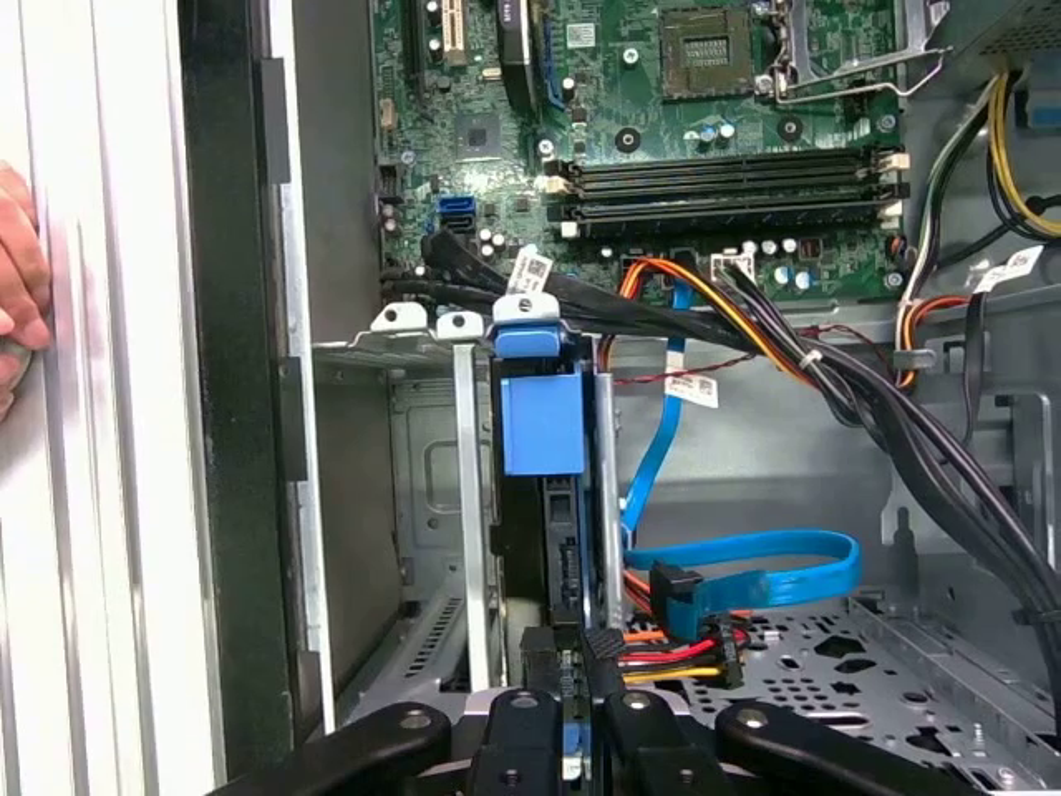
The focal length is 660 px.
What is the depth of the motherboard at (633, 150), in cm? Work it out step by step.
Actual span: about 24.0 cm
Endpoints: (378, 150), (901, 150)
Apparent span = 901 - 378 = 523 px
Distance = focal length * actual span / apparent span = 660 * 24.0 / 523 = 30.3 cm
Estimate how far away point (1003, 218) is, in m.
0.28
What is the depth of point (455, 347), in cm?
17.9
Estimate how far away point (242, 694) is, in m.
0.17
